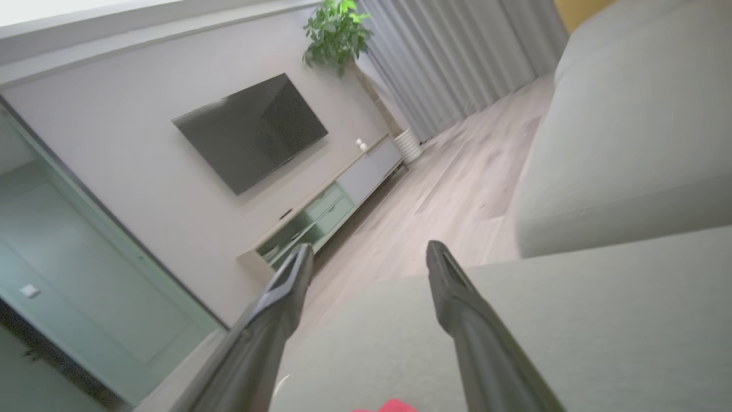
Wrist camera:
width across the dark television (metres) = 0.71
range the cushion at (626,182) to the dark television at (250,130) (metres) = 2.57
sensor-to-cushion at (626,182) distance (metres) = 0.45
range to the dark television (metres) = 2.44
